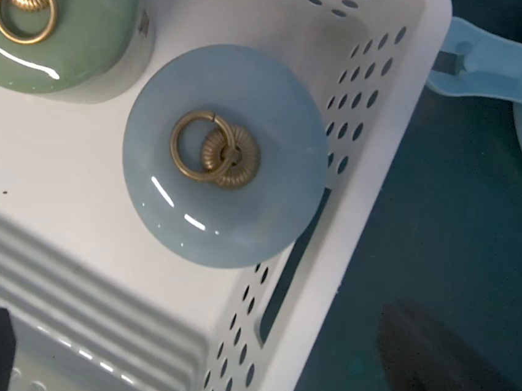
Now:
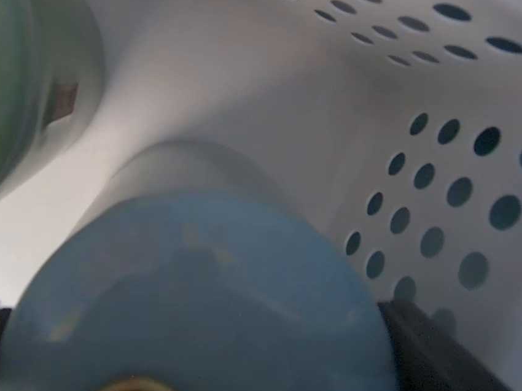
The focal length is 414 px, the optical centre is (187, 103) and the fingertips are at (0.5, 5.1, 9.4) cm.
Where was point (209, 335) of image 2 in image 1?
[233, 92]
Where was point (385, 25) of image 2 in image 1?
out of view
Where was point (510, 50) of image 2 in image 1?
out of view
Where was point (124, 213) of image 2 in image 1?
[191, 54]
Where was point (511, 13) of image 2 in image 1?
out of view
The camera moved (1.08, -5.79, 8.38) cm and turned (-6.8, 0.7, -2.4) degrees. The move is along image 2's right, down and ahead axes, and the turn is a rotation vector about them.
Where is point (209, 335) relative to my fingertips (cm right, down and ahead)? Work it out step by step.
Same point in image 1: (233, 92)
Lens distortion: small
Without the rotation = (233, 92) rotated by (6.8, -0.7, 2.4) degrees = (230, 44)
Shift in y = 44 - 335 = -291 px
Pixels from centre = 44 - 103 = -59 px
Depth = (focal length * move down - pixels from centre * move ahead) / shift = (414 * (-5.79) - (-59) * 8.38) / (-291) = (-2397.06 - (-494.42)) / (-291) = -1902.64 / (-291) = 6.5 cm
Right of the camera ~ 0.3 cm
Down from the camera ~ 3.4 cm
Offset = (right, down, depth) - fingertips = (0.3, 3.4, 6.5) - (0.5, 5.1, 9.4) = (-0.2, -1.7, -2.9) cm
Would the fingertips close on that exact spot? no
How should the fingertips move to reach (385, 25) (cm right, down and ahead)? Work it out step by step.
Same point in image 1: out of view, so can't triangulate
Depth by eye ~ 11.7 cm
Right of the camera ~ 5.6 cm
Down from the camera ~ -2.0 cm
Offset = (right, down, depth) - fingertips = (5.6, -2.0, 11.7) - (0.5, 5.1, 9.4) = (5.1, -7.1, 2.3) cm
Would the fingertips close on that exact spot? no
